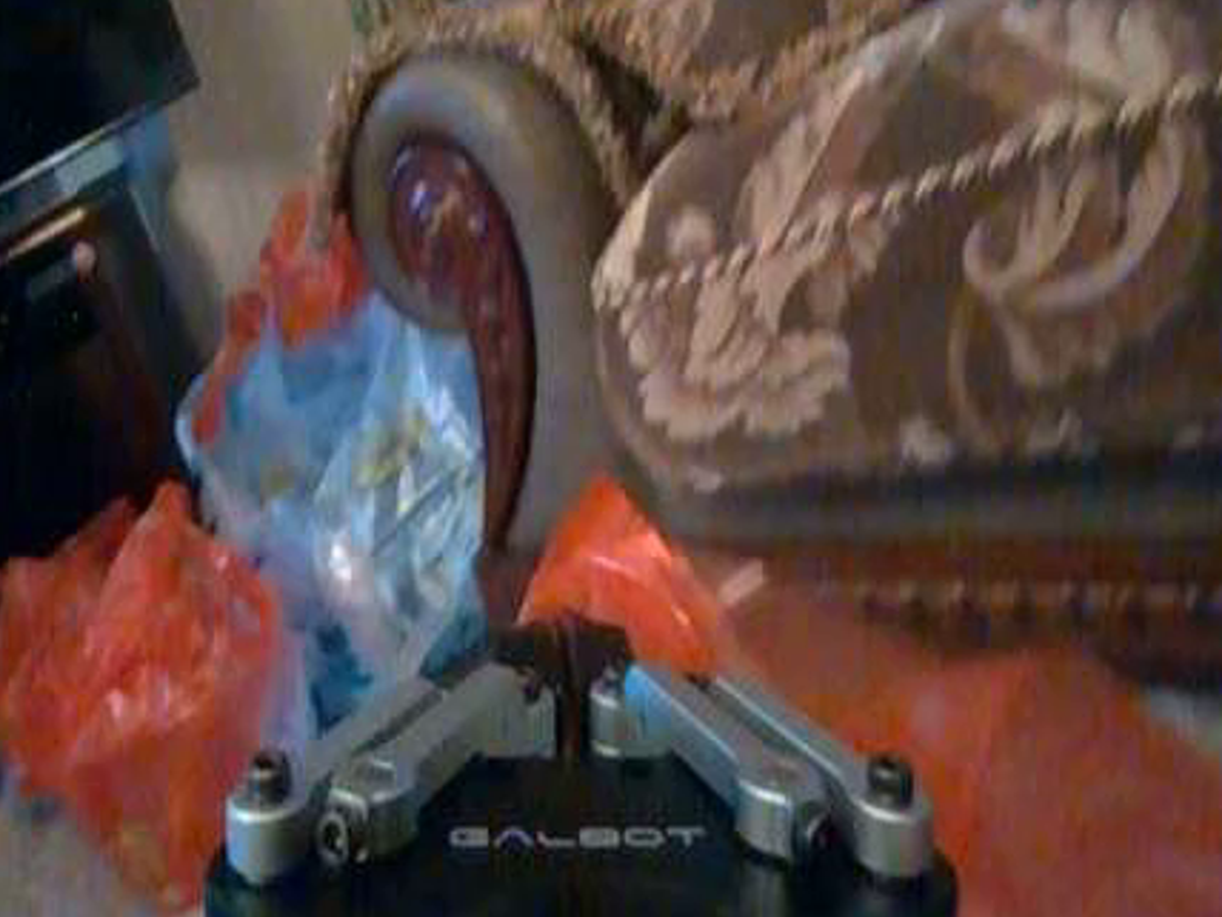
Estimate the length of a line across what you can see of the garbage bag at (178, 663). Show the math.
Physical size ≈ 38.0 cm
Edge pixels: (36, 790), (267, 585)
Apparent size = sqrt((267 - 36)^2 + (790 - 585)^2) = 309 px
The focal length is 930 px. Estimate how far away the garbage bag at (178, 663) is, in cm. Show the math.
Distance from the camera = focal length * physical size / apparent size = 930 * 38.0 / 309 = 114.4 cm
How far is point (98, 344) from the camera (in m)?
2.183
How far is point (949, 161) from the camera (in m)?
0.624
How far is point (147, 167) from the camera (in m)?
2.370
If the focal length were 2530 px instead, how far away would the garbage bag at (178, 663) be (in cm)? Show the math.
Distance from the camera = focal length * physical size / apparent size = 2530 * 38.0 / 309 = 311.1 cm
